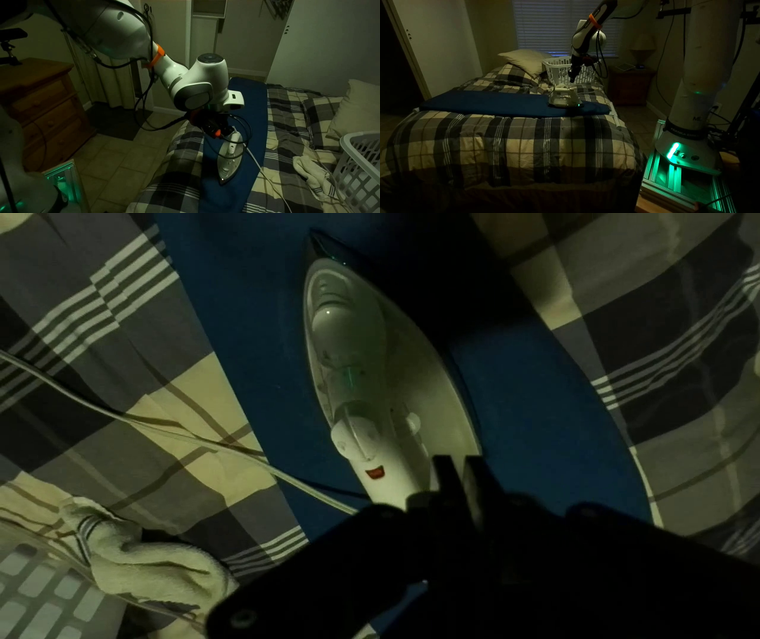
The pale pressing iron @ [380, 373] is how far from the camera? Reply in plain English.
I'd estimate 0.27 meters.
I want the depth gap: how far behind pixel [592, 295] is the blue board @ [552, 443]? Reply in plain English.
It's 0.06 meters farther away.
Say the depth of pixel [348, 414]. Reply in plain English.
0.25 meters.
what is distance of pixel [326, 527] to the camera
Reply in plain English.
It's about 0.48 meters away.
